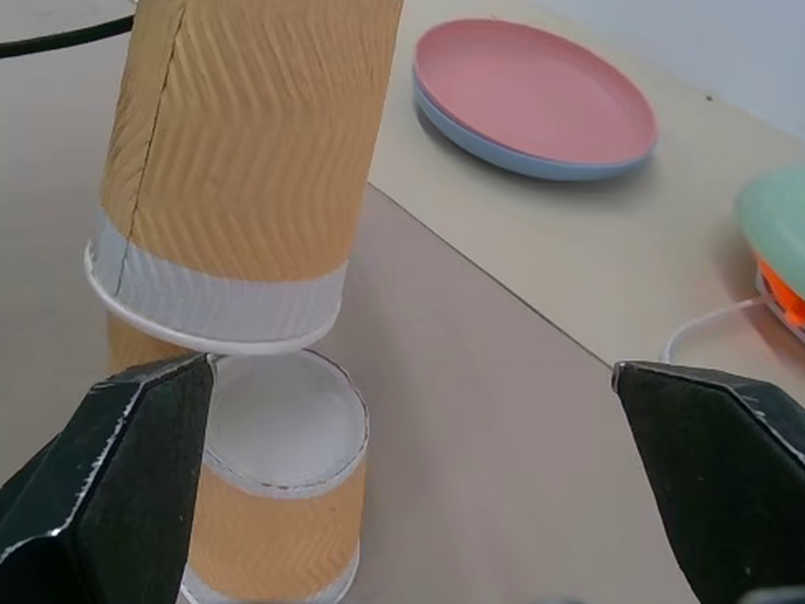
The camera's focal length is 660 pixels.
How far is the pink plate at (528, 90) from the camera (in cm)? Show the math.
True span ≈ 19.3 cm
Edge pixels: (416, 53), (657, 133)
Span in the image = √((657 - 416)² + (133 - 53)²) = 254 px
Depth = focal length · true span / span in the image = 660 · 19.3 / 254 = 50.1 cm
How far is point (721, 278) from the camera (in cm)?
42.2
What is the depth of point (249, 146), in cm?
13.7
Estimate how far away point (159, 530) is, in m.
0.073
